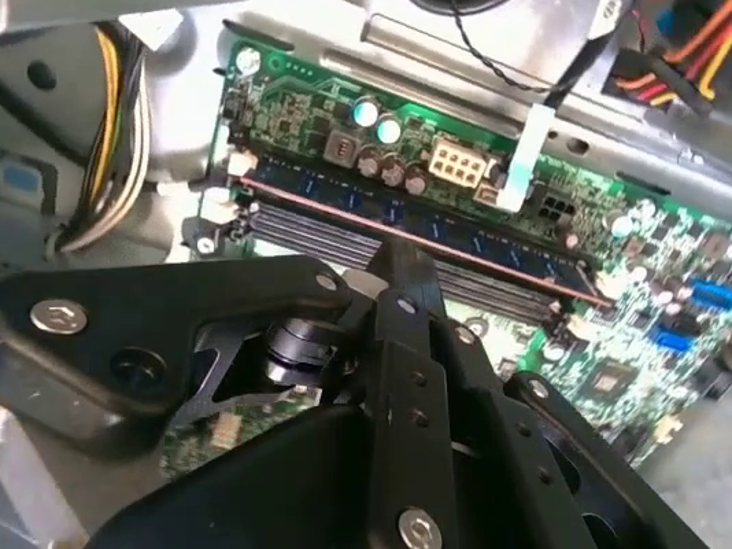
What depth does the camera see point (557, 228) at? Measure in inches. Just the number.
8.3
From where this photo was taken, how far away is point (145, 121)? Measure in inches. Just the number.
7.9
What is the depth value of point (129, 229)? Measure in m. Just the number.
0.226
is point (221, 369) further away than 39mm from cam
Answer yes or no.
yes
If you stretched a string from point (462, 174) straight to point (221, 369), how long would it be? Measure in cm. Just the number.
12.6
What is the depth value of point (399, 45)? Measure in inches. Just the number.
7.7
